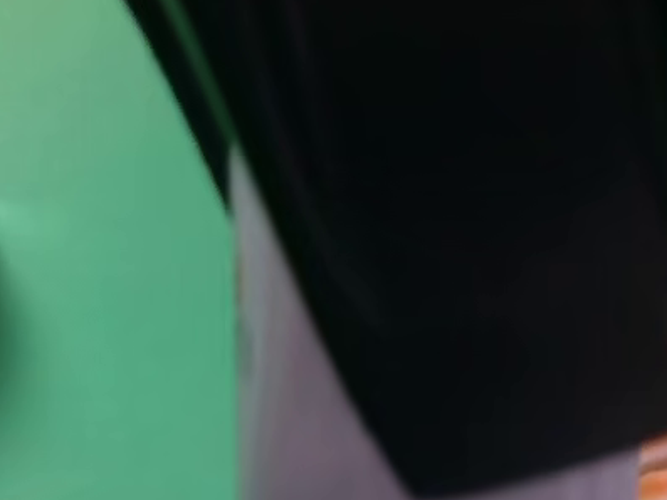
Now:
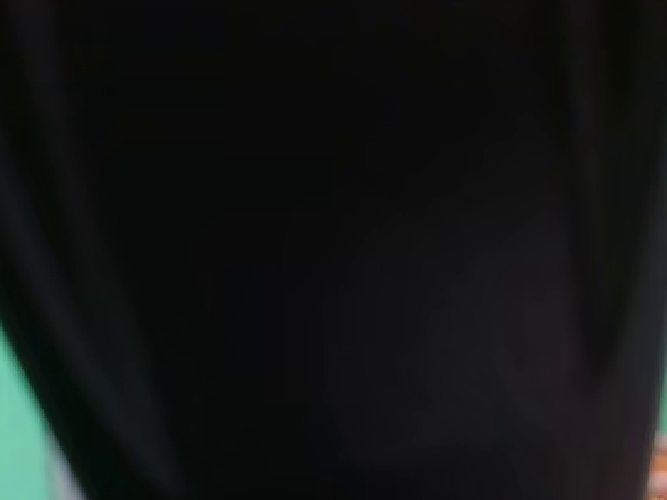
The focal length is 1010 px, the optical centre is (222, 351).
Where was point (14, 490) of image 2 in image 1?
[122, 476]
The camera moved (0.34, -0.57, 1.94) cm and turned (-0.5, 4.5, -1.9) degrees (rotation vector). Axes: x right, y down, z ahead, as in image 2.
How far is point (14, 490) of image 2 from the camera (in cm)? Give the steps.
Match in image 1: (122, 476)
Lens distortion: small
With the camera's turn undone = (122, 476) rotated by (0.5, -4.5, 1.9) degrees = (37, 464)
Parallax in y = 464 - 490 = -26 px
Pixels from centre = 464 - 351 = 113 px
Depth = (focal length * move down - pixels from centre * move ahead) / parallax = (1010 * (-0.57) - 113 * 1.94) / (-26) = (-575.7 - 219.22) / (-26) = -794.92 / (-26) = 30.6 cm
